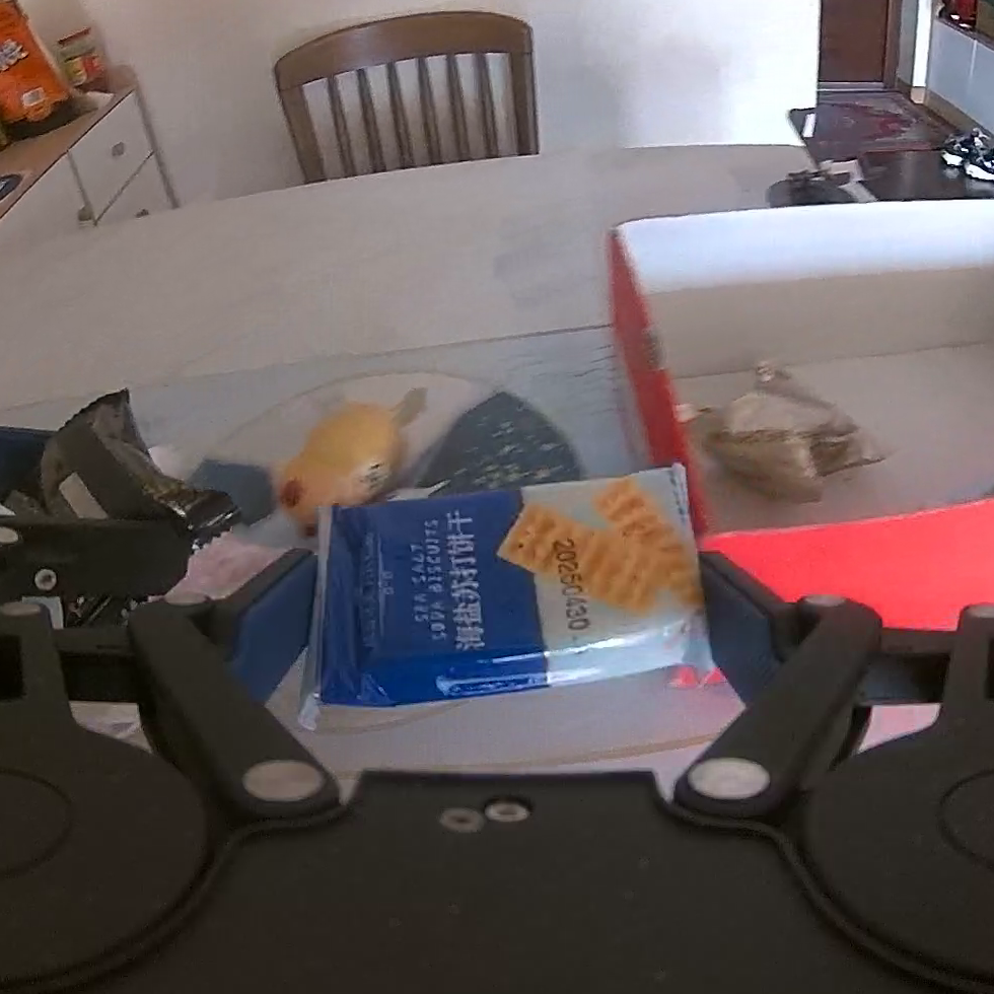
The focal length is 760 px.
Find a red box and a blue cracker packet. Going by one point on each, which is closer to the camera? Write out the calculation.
Red box: at (968, 332), depth ≈ 43.0 cm
Blue cracker packet: at (426, 612), depth ≈ 12.5 cm
Comparison: 12.5 < 43.0
Closer: blue cracker packet
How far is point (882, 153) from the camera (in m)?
2.341
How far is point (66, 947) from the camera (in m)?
0.033
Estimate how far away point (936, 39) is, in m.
2.441
